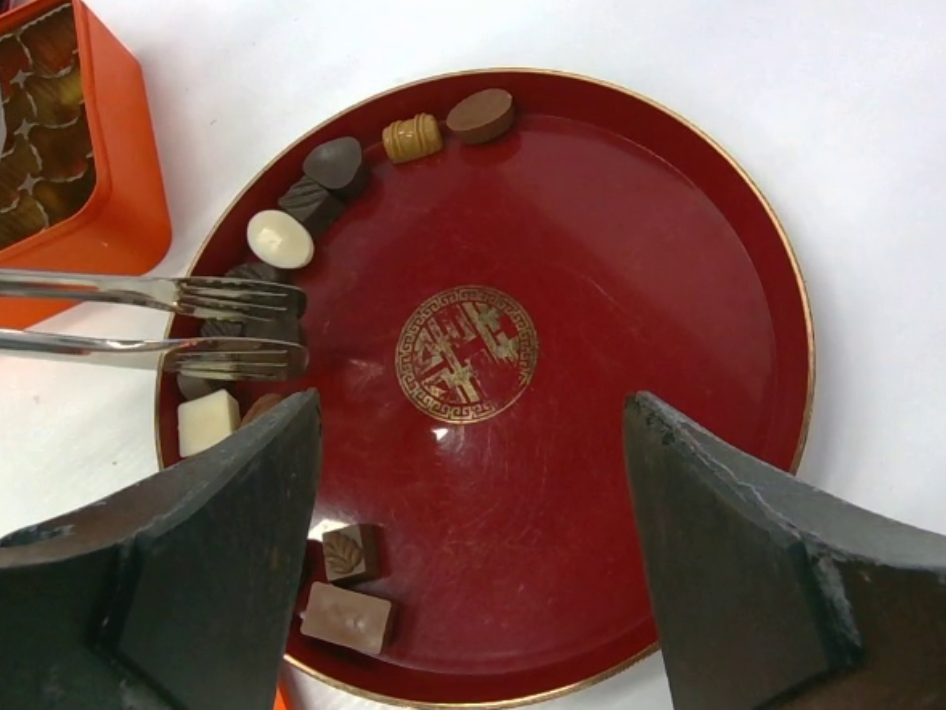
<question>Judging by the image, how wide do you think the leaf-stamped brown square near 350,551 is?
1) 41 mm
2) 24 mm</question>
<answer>2)</answer>
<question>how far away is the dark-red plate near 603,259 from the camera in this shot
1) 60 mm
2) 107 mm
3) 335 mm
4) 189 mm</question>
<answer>3)</answer>
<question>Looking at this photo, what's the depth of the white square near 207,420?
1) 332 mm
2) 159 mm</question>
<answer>1)</answer>
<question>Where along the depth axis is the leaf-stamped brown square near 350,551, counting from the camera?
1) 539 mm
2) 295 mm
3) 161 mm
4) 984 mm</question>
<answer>2)</answer>
